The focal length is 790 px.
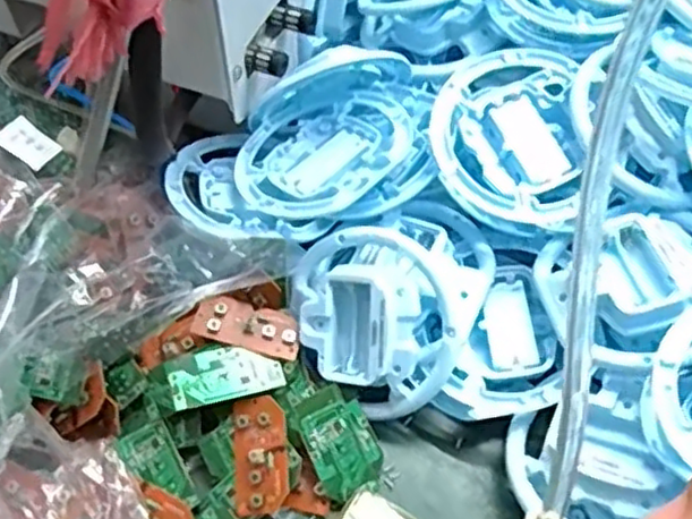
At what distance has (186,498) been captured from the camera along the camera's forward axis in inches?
16.17

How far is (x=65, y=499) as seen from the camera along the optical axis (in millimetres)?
400

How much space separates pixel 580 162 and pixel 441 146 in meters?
0.079

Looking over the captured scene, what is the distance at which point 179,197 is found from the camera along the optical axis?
1.498 ft

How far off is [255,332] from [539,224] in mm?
166

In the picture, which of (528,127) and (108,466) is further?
(528,127)

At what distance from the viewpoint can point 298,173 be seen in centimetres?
46.6

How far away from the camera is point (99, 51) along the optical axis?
0.902 ft

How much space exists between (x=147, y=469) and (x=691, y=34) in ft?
1.263

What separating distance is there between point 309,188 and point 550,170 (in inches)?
5.32

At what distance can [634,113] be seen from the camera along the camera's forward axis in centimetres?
43.9

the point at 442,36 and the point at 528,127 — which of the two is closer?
the point at 528,127

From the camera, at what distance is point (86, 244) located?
0.421 m

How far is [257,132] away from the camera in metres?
0.491

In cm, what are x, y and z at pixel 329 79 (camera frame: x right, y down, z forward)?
(-1.1, -10.9, 48.6)

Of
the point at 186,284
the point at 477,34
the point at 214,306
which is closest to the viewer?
the point at 186,284

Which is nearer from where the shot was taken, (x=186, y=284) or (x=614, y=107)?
(x=186, y=284)

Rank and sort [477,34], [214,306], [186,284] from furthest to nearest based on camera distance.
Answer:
[477,34], [214,306], [186,284]

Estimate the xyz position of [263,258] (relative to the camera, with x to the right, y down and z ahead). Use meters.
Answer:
(-0.044, 0.000, 0.420)

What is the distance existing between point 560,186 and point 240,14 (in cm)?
20.0

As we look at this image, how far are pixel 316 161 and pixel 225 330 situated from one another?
0.380ft

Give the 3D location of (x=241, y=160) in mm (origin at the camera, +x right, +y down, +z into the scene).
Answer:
(-63, -60, 475)

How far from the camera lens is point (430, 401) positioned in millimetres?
424
